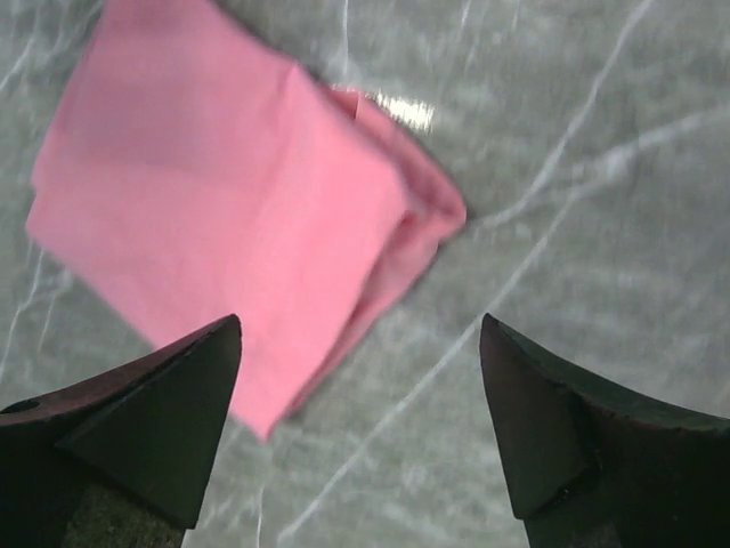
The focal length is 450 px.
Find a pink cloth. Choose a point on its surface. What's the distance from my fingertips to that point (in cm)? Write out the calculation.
Where the fingertips would meet: at (358, 327), depth ≈ 14.9 cm
Pink cloth: at (211, 185), depth ≈ 26.7 cm
Ahead = object depth − fingertip depth = 26.7 − 14.9 = 11.8 cm
Right of the fingertips ≈ -9.2 cm
Down from the fingertips ≈ -7.0 cm
Distance = √(ahead² + right² + down²) = √(11.8² + (-9.2)² + (-7.0)²) = 16.5 cm
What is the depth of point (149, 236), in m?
0.28
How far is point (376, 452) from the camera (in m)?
0.30
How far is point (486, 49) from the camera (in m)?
0.23
